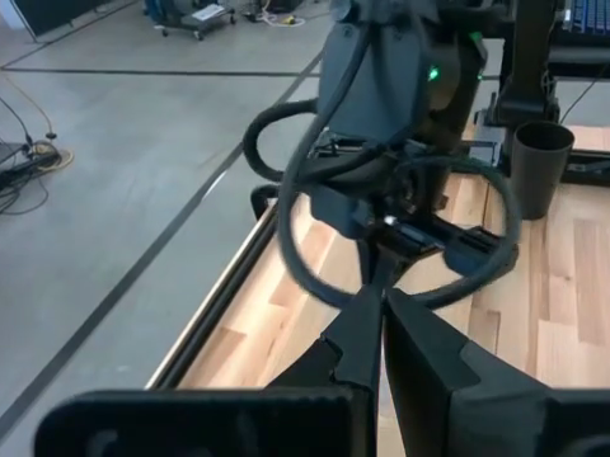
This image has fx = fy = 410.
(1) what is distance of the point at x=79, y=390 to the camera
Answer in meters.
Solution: 1.56 metres
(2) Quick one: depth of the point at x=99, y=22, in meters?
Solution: 5.26 metres
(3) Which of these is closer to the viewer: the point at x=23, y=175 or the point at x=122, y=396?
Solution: the point at x=122, y=396
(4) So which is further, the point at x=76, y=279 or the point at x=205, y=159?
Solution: the point at x=205, y=159
